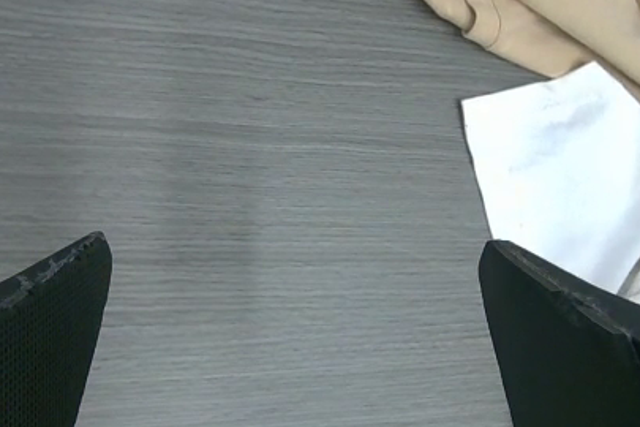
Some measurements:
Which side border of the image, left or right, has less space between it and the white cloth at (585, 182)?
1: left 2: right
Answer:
2
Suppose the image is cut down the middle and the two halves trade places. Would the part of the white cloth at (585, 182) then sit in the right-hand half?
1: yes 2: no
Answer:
2
